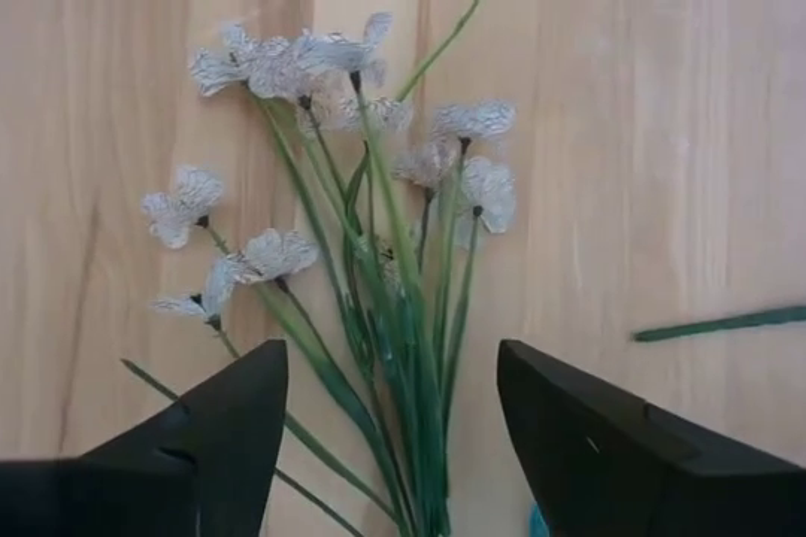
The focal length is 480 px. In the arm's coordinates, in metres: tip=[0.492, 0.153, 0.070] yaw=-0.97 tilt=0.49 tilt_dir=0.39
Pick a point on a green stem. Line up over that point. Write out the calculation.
Green stem: pixel (288, 479)
Where the gripper would land: (361, 342)
Error right in the image ≈ -0.025 m
Error up in the image ≈ -0.049 m
Image right, in the arm's axes = (cos(yaw), sin(yaw)) = (cos(-0.97), sin(-0.97)) = (0.565, -0.825)
Image up, in the arm's axes = (-sin(yaw), cos(yaw)) = (0.825, 0.565)
Move = error right · image right + error up · image up = -0.025 · (0.565, -0.825) + (-0.049) · (0.825, 0.565) = (-0.055, -0.007) m
Target = tip + move = (0.492, 0.153) + (-0.055, -0.007) = (0.437, 0.146) m
Length of the move = √((-0.055)² + (-0.007)²) = 0.055 m
Lined up before moving (within 0.02 m)? 0.055 ≥ 0.02, so no
